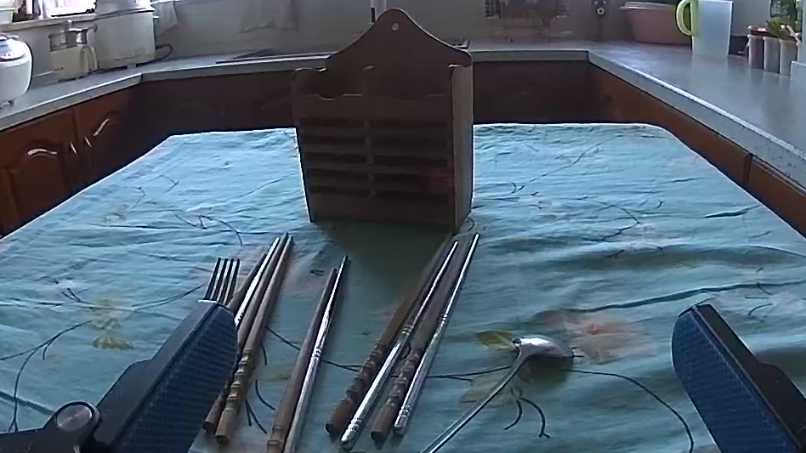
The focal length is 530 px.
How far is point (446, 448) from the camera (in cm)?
20.8
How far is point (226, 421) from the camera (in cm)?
21.6
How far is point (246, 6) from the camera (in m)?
1.96
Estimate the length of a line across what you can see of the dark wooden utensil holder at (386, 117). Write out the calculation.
Physical size ≈ 18.8 cm
Edges: (382, 14), (382, 221)
Apparent size = 221 − 14 = 207 px
